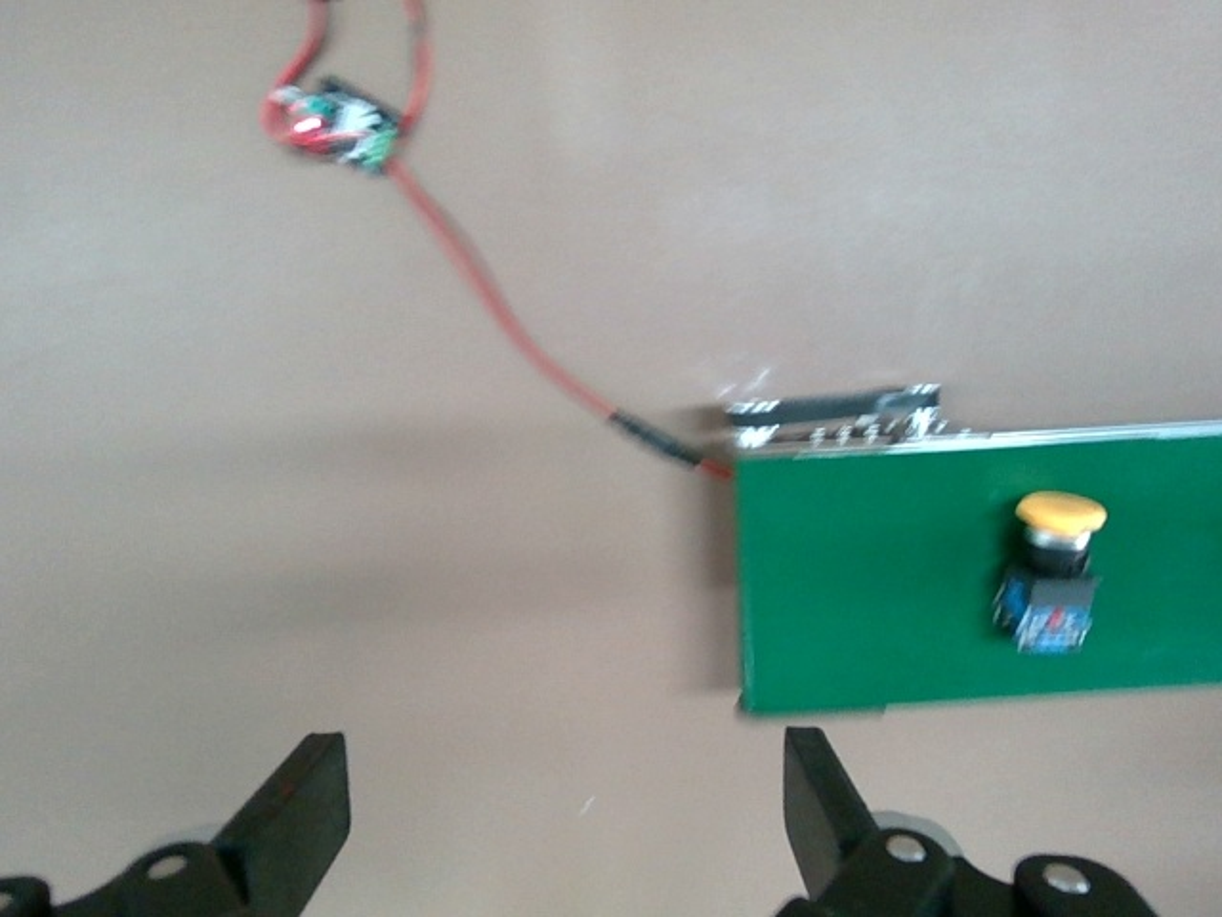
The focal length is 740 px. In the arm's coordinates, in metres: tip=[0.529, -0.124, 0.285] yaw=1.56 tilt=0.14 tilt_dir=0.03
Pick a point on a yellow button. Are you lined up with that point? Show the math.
Yellow button: pixel (1058, 514)
Spot straight below the gripper: (596, 459)
Error right in the picture ≈ 0.239 m
Error up in the picture ≈ -0.016 m
Picture right, in the arm's axes = (cos(yaw), sin(yaw)) = (cos(1.56), sin(1.56)) = (0.011, 1.000)
Picture up, in the arm's axes = (-sin(yaw), cos(yaw)) = (-1.000, 0.011)
Move = error right × picture right + error up × picture up = 0.239 × (0.011, 1.000) + (-0.016) × (-1.000, 0.011) = (0.019, 0.239) m
Goal = tip + move = (0.529, -0.124) + (0.019, 0.239) = (0.548, 0.115) m
Distance to move = √(0.019² + 0.239²) = 0.240 m
Lined up (within 0.02 m)? 0.240 ≥ 0.02, so no
